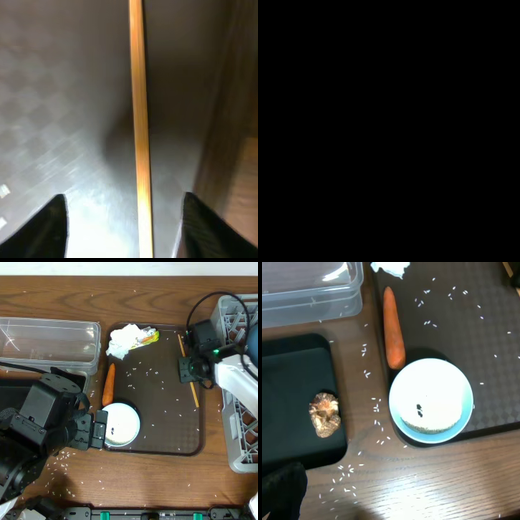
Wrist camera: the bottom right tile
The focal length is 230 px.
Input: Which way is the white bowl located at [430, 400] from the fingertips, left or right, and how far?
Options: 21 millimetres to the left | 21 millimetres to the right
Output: 21 millimetres to the right
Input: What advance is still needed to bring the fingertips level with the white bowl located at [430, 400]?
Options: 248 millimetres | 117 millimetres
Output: 248 millimetres
